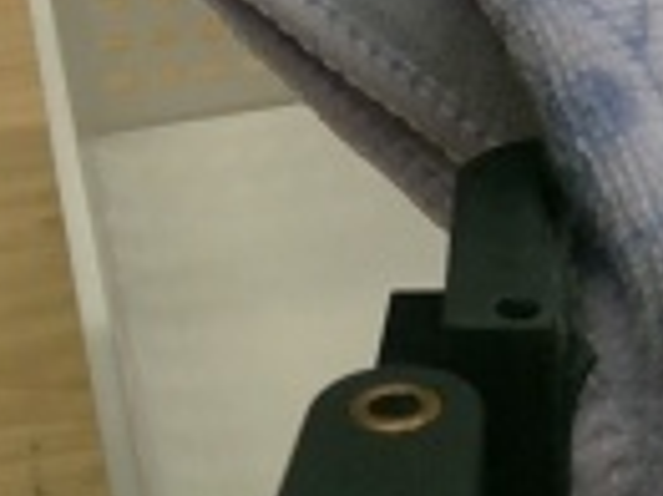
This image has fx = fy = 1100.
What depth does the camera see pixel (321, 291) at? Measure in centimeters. 34.0 cm
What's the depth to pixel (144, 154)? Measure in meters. 0.375 m
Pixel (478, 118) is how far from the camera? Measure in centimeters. 10.8 cm
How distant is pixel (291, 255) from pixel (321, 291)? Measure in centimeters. 1.7 cm
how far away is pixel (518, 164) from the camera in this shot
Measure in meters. 0.098 m
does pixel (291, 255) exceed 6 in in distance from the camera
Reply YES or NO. YES
